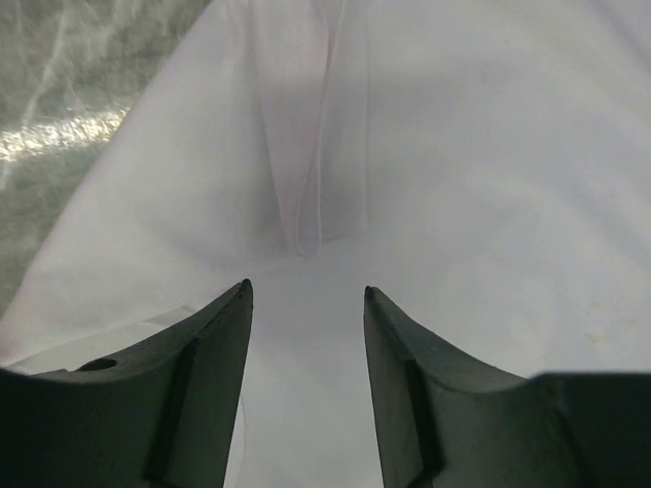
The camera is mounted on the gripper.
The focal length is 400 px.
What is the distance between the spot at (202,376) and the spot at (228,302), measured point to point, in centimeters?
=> Straight line: 3.4 cm.
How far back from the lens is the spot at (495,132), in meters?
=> Its depth is about 0.234 m.
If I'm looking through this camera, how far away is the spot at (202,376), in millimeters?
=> Roughly 89 mm from the viewpoint.
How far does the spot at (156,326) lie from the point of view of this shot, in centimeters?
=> About 21.0 cm from the camera.
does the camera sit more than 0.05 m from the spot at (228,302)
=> Yep
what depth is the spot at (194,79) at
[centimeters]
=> The depth is 18.6 cm.
